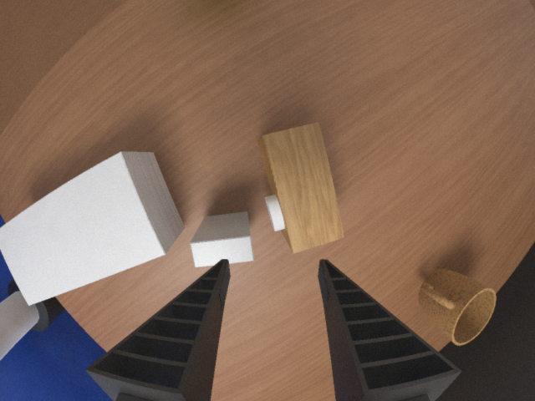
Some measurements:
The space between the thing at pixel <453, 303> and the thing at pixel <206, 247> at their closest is 22.8 cm.
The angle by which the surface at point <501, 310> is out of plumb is 0 deg.
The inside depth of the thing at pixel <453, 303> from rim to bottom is 9.0 cm.
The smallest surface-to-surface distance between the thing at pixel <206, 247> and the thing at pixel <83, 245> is 2.4 cm.
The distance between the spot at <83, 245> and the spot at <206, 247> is 11.4 cm.
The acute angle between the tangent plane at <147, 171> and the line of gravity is 0 deg.
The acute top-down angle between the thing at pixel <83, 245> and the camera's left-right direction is 21 deg.
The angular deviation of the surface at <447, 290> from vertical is 4 deg.
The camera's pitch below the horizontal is 79 deg.
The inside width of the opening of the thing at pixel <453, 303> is 7.8 cm.
